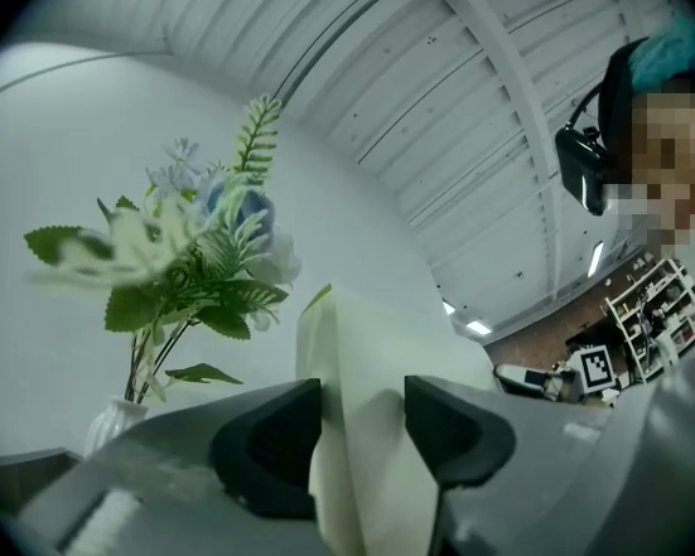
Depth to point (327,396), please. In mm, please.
The camera is 89mm from point (327,396).

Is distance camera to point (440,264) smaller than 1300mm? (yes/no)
no

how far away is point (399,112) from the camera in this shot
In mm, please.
About 1023mm from the camera.

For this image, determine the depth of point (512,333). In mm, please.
3851mm, roughly.

